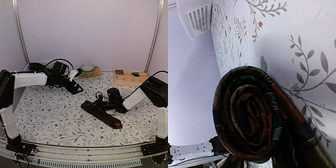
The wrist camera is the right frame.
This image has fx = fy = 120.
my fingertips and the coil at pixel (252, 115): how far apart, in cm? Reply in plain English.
Straight-line range from the fingertips to the coil at pixel (252, 115): 3.4 cm.
